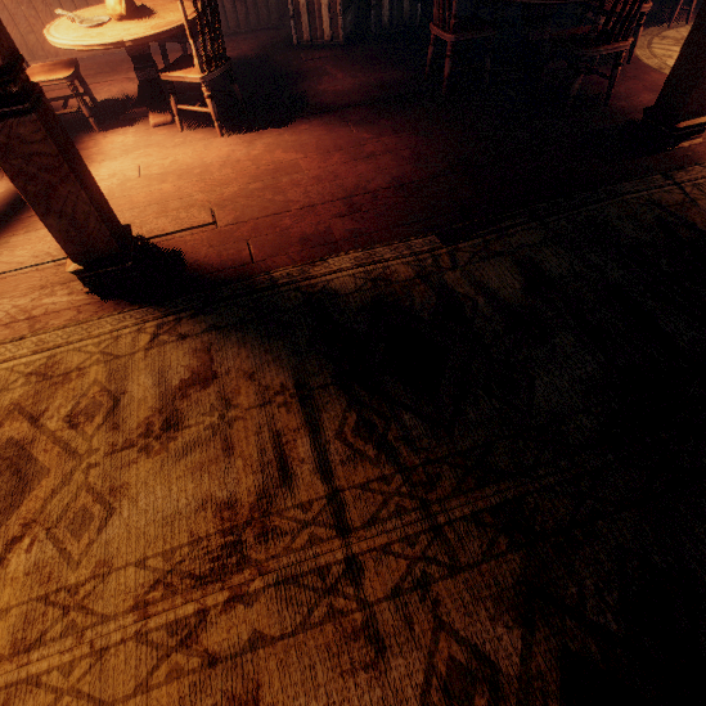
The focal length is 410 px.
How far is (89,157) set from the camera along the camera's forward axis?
3794 mm

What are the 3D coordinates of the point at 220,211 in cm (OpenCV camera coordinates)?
(-102, -110, 315)

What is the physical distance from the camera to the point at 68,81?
3688mm

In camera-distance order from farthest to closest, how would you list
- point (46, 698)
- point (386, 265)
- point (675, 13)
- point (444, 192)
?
point (675, 13), point (444, 192), point (386, 265), point (46, 698)

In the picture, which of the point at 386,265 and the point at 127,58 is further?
the point at 127,58

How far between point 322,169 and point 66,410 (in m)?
2.58

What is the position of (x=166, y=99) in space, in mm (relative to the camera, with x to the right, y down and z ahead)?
(-1963, -2672, 4248)

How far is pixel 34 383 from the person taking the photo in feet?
7.30

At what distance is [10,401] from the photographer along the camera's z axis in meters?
2.16

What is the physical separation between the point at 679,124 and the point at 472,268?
7.47 ft

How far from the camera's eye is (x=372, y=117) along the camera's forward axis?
13.0 feet

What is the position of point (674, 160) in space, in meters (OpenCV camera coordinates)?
(2.55, -1.54, 3.22)

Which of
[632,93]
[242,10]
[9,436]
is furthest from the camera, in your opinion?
[242,10]

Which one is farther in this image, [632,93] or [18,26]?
[18,26]

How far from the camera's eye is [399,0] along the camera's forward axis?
16.9ft

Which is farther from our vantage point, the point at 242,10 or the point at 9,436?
the point at 242,10

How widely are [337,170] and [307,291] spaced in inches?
57.8

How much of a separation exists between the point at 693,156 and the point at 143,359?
4308 mm

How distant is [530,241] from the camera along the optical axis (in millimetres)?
2689

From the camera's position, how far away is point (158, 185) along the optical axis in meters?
3.42

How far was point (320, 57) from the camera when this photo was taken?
5007 millimetres

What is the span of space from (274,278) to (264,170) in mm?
1416

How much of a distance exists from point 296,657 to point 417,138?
381 cm
